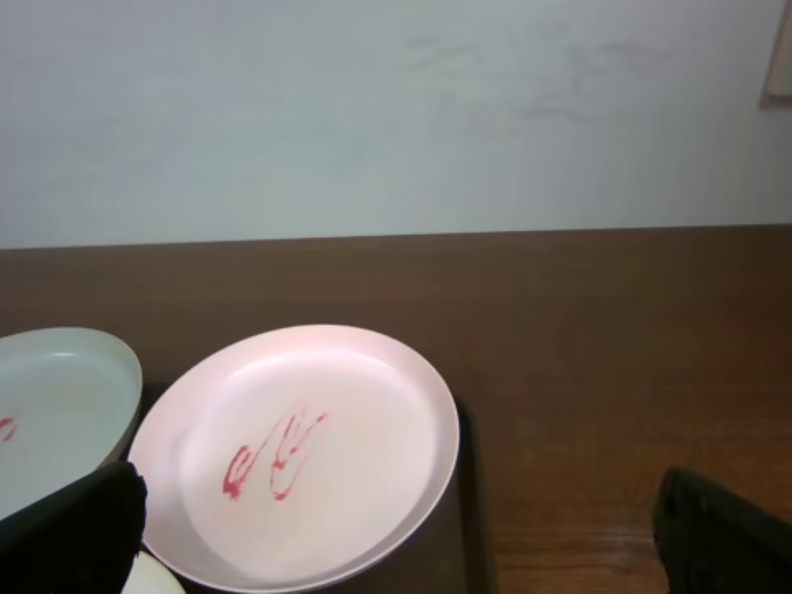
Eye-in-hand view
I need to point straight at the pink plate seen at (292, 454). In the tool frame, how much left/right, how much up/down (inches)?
It's 2.5 inches left and 5.8 inches down in the gripper's frame.
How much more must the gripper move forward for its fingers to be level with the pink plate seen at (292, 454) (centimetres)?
17.8 centimetres.
